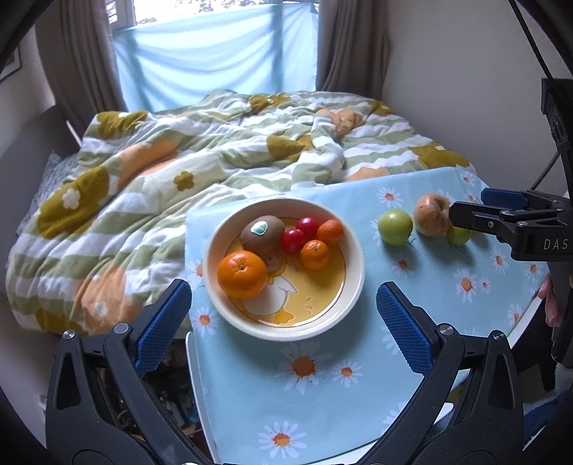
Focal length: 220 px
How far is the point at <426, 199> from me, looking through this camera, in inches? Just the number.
11.8
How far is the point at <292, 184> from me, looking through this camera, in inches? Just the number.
23.0
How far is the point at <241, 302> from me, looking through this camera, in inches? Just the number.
9.9
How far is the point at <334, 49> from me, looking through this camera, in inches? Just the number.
42.1
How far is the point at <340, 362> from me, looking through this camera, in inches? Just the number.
8.3
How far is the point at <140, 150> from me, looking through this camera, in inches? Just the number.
24.7
